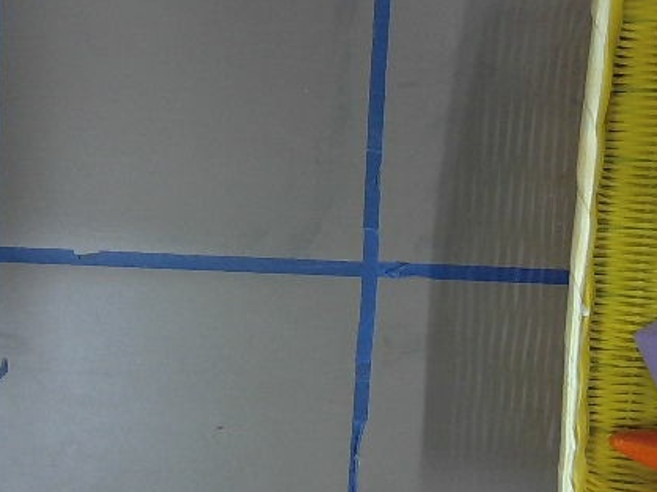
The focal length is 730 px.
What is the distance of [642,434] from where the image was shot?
459 millimetres

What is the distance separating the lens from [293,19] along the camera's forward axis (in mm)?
457

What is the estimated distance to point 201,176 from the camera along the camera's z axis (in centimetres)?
46.0

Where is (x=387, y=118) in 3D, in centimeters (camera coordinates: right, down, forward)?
(3.7, -8.0, 46.4)

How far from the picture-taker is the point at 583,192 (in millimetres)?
403

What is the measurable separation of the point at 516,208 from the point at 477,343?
9.1 centimetres

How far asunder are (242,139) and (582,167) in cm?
20.3

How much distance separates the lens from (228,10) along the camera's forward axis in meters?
0.455

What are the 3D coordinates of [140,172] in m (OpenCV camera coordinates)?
(-0.118, -0.046, 0.458)

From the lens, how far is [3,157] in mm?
454

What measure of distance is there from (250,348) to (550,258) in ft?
0.665

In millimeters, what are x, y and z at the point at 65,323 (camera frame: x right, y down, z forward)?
(-168, 49, 462)

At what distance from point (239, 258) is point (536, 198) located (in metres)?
0.194

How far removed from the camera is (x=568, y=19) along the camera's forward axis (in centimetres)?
46.5

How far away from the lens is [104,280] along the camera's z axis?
1.514 ft

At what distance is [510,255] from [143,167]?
0.787 ft

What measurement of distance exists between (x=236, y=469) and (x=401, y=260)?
17.4cm

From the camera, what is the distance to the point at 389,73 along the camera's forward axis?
1.515 feet
